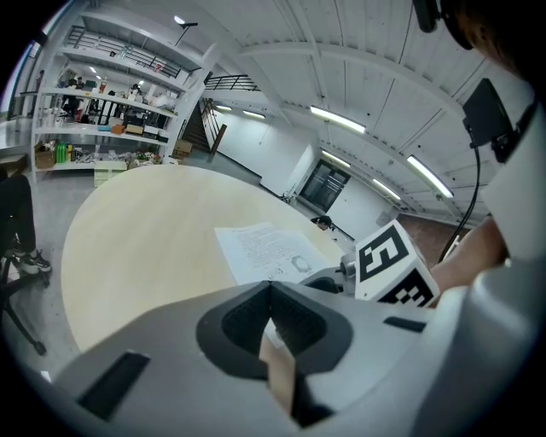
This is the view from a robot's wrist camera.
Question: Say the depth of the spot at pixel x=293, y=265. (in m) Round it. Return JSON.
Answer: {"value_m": 0.32}

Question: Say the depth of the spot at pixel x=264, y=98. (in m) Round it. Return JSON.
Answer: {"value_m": 3.08}

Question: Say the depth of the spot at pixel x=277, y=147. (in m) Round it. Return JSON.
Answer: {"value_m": 4.53}

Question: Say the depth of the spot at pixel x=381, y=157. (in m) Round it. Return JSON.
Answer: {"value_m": 2.82}

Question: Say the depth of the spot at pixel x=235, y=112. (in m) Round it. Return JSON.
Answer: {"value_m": 4.79}

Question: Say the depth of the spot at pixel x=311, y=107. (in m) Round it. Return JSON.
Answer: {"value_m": 2.13}

